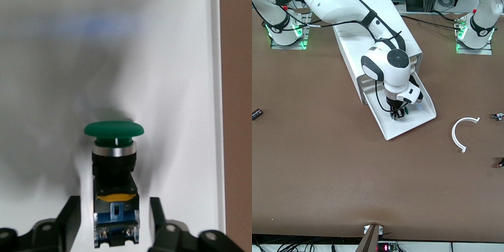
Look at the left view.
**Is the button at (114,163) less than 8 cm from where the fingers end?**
Yes.

